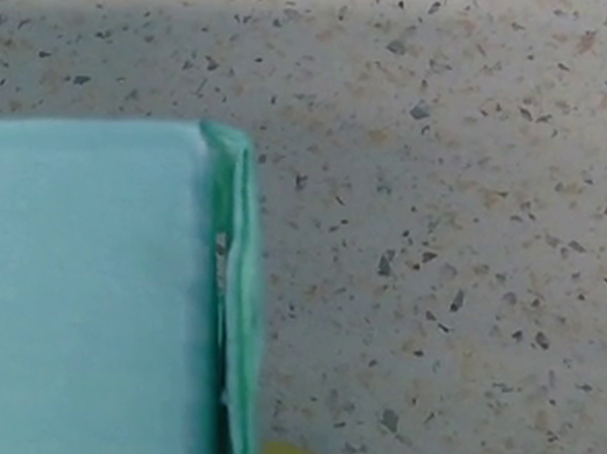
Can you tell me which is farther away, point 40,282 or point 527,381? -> Point 527,381.
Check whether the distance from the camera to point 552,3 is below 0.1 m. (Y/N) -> N.
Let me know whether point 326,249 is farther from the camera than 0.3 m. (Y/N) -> N.
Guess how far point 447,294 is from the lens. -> 0.172 m.
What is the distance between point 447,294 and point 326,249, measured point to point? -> 0.026 m.
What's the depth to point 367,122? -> 0.183 m.
